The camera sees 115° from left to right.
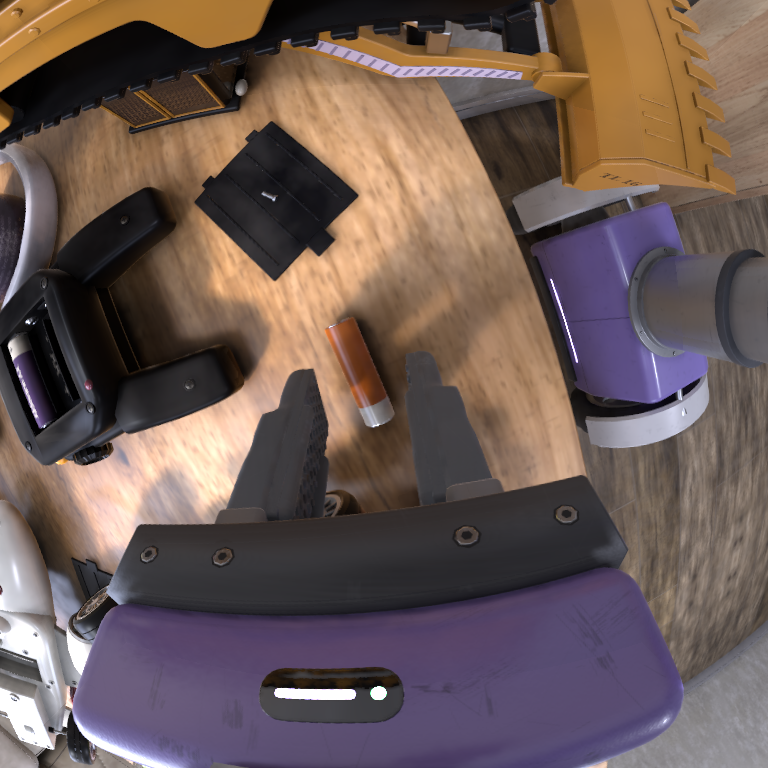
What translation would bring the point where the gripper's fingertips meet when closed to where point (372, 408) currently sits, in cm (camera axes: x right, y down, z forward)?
(0.3, 0.8, 1.4)

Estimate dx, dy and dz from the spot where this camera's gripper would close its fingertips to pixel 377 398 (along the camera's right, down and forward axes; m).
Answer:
(0.005, 0.004, 0.014)

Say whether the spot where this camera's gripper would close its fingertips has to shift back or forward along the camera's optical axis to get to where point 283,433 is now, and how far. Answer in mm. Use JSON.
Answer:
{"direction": "back", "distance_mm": 44}

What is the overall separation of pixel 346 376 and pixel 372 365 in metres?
0.012

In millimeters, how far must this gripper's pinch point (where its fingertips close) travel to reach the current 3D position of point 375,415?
19

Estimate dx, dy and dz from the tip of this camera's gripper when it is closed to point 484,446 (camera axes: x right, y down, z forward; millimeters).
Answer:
(58, 29, 33)

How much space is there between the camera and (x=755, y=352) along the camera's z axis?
31.5 centimetres

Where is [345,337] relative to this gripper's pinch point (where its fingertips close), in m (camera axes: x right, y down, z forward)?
(-0.009, -0.022, 0.007)

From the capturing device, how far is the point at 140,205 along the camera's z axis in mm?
140

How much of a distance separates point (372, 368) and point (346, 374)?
1.2 cm

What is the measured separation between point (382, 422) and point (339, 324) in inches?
1.85

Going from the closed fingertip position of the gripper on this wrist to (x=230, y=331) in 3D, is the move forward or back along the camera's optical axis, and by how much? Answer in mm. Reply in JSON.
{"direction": "forward", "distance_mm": 21}

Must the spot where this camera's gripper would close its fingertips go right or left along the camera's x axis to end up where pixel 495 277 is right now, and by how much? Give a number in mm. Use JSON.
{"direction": "right", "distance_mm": 60}

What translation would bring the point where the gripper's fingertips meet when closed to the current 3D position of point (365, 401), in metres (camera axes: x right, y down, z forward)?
(0.000, 0.005, 0.014)

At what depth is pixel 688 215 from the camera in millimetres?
830

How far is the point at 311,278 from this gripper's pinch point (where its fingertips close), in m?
0.060

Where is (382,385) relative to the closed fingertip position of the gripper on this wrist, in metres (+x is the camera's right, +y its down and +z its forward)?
(0.007, -0.002, 0.018)

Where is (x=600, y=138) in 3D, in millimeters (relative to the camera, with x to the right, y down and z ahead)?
(82, -93, 107)

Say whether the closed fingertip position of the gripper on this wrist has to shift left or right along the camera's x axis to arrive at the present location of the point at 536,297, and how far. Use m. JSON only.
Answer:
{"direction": "right", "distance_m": 0.081}

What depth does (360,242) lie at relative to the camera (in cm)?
16.6
